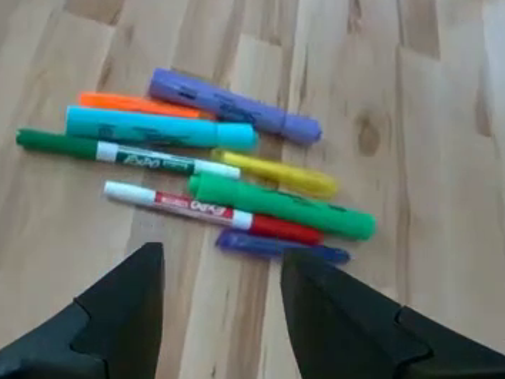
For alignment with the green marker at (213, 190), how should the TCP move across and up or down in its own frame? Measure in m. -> The gripper should go 0.003 metres right and 0.041 metres down.
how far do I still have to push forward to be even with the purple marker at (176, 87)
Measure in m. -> Estimated 0.206 metres.
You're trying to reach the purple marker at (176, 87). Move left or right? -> Left, I think.
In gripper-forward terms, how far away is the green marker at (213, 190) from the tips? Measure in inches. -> The green marker at (213, 190): 6.6 inches.
